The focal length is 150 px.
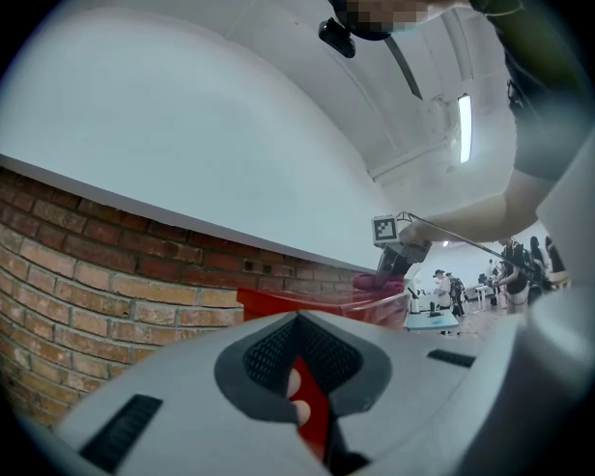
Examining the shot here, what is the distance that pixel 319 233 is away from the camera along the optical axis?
57.8 cm

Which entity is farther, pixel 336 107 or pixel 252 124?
pixel 336 107

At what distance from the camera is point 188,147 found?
28.5 cm

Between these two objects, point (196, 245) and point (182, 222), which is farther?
point (196, 245)

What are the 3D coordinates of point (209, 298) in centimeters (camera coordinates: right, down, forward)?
(-25.6, 17.7, 36.3)

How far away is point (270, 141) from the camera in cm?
52.2

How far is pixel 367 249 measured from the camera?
3.068ft

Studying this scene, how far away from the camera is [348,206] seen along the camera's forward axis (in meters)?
0.884

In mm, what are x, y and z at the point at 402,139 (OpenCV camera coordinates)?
(1538, -1448, 1613)

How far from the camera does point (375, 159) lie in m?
2.000

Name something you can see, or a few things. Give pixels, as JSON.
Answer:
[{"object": "box", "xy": [316, 412]}]

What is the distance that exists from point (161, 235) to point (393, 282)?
0.644 meters

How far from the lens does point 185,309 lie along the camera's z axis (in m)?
0.310

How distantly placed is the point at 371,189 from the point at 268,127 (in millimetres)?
1509

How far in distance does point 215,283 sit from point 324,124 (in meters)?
1.514

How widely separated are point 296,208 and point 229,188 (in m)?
0.243

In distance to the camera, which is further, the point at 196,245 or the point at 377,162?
the point at 377,162

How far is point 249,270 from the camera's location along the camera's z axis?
0.478m
